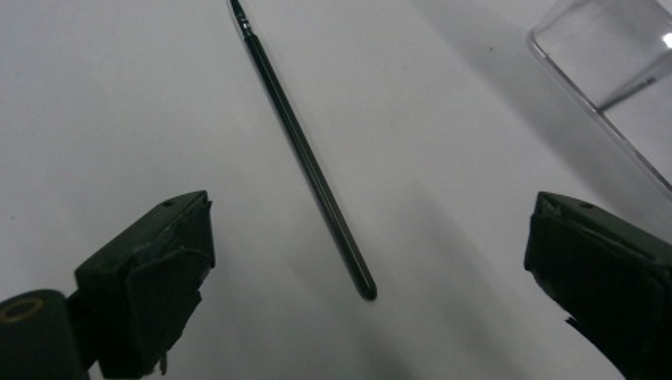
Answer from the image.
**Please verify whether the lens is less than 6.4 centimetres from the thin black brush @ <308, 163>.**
No.

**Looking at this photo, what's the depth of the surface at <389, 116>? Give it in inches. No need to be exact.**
Depth: 5 inches.

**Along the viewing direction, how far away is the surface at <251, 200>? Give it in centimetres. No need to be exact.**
About 13 centimetres.

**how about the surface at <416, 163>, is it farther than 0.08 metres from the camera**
Yes.

